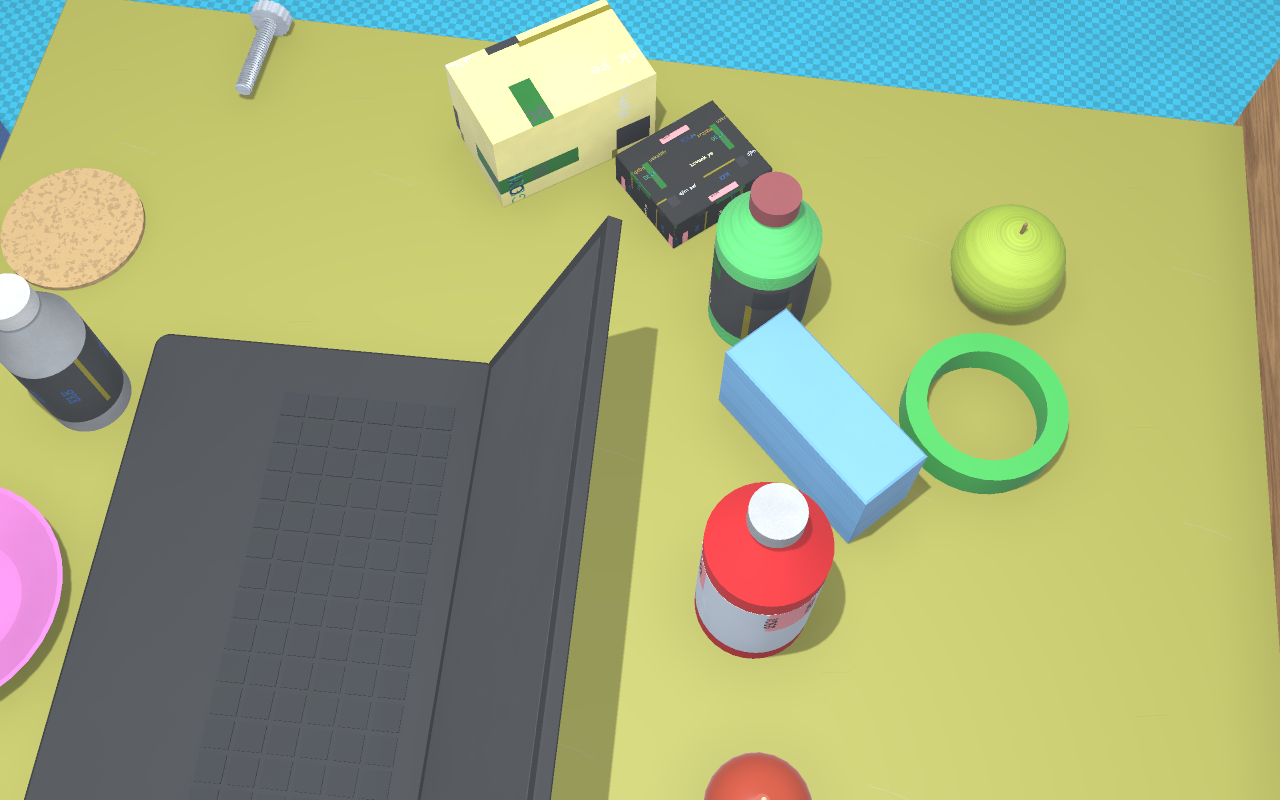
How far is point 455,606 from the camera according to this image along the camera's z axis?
29.91 inches

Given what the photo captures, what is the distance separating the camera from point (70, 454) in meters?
0.83

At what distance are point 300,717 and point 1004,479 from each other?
0.44m

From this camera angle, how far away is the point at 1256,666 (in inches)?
30.51

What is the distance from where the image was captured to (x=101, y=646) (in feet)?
2.51

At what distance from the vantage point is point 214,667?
760 millimetres

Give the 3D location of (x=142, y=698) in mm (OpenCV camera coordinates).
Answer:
(-289, 173, 752)

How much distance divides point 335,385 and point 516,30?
3.936ft

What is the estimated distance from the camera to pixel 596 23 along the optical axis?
2.897 feet

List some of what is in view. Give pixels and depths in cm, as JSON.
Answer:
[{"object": "bottle", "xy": [761, 568], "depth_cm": 66.1}]

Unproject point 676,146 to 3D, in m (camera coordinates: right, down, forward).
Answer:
(0.025, -0.175, 0.895)

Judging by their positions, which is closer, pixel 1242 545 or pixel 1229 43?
pixel 1242 545

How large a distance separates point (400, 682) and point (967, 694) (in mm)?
334

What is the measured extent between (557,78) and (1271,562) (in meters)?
0.55

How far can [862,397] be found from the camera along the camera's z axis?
769 millimetres

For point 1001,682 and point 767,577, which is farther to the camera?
point 1001,682

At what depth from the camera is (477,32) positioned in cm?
190.8

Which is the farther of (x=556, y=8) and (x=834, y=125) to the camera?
(x=556, y=8)
